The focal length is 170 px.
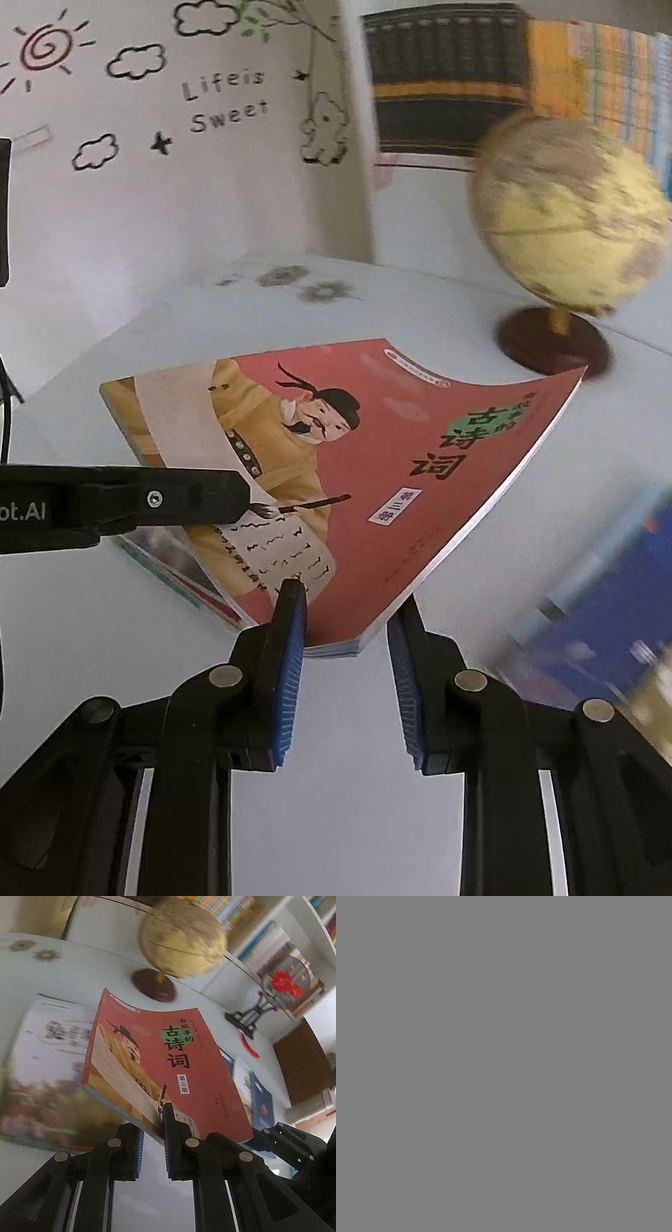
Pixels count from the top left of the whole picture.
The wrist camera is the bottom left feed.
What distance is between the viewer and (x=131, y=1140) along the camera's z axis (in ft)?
0.288

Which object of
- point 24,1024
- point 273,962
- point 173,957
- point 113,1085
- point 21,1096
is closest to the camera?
point 113,1085

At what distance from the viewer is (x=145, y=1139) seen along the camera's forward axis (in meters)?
0.239

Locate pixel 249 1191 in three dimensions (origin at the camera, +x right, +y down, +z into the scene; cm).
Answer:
(3.5, 5.1, 5.1)

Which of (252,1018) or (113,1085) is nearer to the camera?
(113,1085)

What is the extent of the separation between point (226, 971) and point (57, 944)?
548mm

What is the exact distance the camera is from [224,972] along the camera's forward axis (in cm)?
51.3

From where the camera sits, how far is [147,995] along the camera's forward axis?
41.1 centimetres

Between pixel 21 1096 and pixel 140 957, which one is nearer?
pixel 21 1096

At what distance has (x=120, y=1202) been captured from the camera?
170mm

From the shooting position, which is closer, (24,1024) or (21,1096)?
(21,1096)

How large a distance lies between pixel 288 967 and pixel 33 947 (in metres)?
0.768

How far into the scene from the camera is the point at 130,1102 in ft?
0.337

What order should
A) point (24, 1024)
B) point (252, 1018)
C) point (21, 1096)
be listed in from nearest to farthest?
point (21, 1096) < point (24, 1024) < point (252, 1018)

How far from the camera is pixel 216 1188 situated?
53 millimetres

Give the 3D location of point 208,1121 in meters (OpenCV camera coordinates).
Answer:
(0.038, 0.054, 0.157)

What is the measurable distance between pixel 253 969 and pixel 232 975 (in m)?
0.115

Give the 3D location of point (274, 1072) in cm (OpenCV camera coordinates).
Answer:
(44.7, 3.7, 63.0)

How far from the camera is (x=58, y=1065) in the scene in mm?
191

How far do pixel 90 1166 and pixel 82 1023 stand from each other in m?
0.231

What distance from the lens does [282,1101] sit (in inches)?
22.01

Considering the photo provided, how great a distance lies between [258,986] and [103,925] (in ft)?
1.846

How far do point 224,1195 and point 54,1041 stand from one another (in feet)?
0.816
